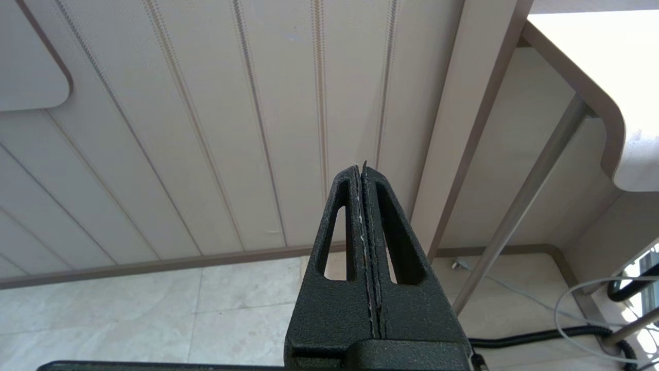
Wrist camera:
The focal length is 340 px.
viewer distance to the spot at (45,343):
866 millimeters
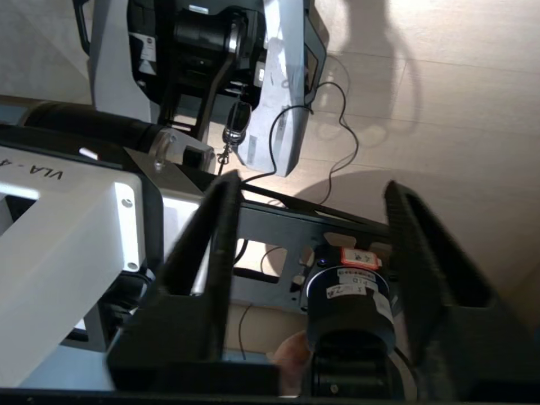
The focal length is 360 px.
viewer distance to the spot at (387,37):
1033 millimeters
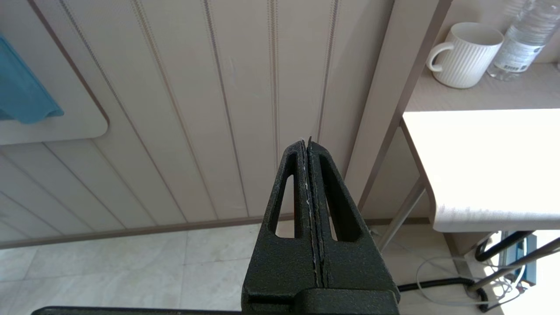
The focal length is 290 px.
viewer distance to the spot at (471,251):
1044 millimeters
